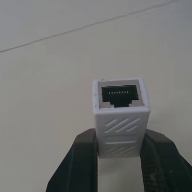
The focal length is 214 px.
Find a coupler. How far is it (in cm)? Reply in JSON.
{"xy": [121, 117], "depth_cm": 8.0}
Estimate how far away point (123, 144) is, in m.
0.091
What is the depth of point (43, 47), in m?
0.223
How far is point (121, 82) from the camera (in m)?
0.086
